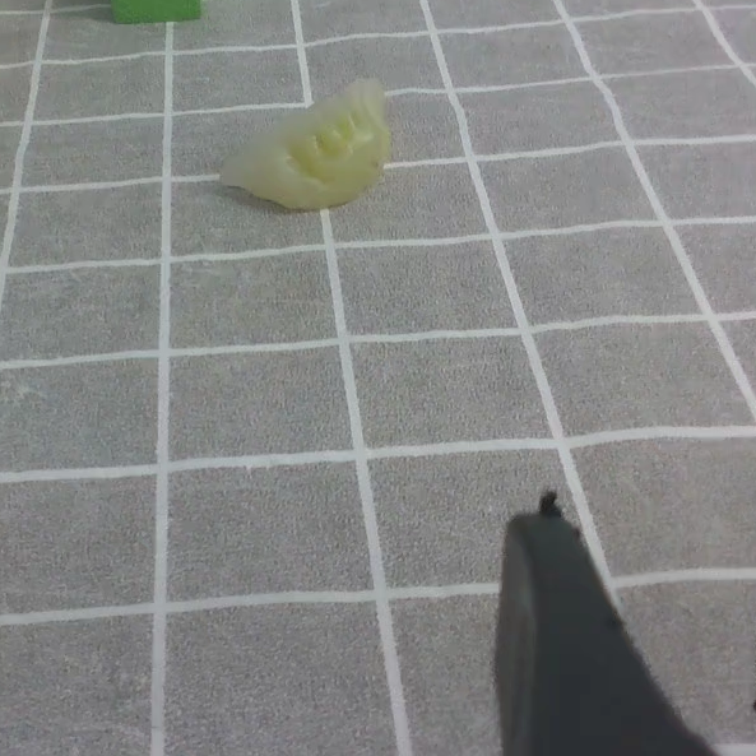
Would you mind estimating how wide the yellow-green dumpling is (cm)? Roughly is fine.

3 centimetres

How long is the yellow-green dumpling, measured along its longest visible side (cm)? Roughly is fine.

5 centimetres

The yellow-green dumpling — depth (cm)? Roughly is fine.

35 centimetres

